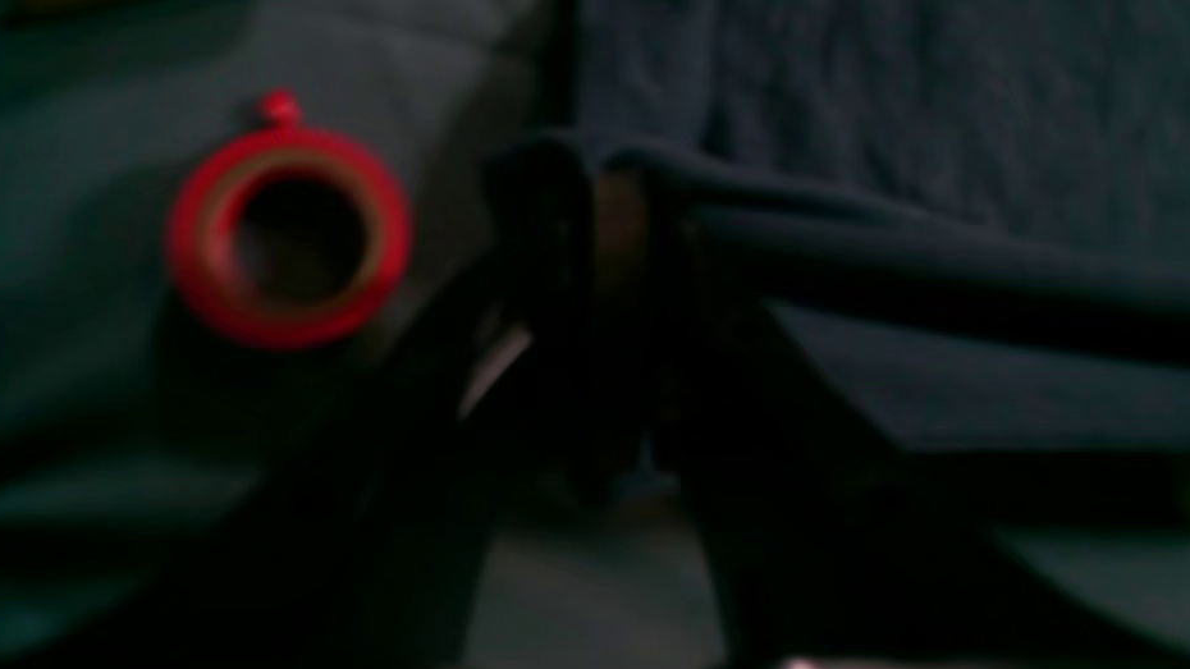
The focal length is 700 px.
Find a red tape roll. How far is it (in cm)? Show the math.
Location: (288, 152)
Endpoints: (207, 323), (371, 153)
Size in pixels = sqrt((371 - 207)^2 + (323 - 153)^2) = 236 px
Actual size: about 4.9 cm
Distance = focal length * actual size / size in pixels = 700 * 4.9 / 236 = 14.5 cm
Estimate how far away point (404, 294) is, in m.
0.165
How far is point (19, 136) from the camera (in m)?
0.150
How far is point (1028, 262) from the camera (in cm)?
18.6
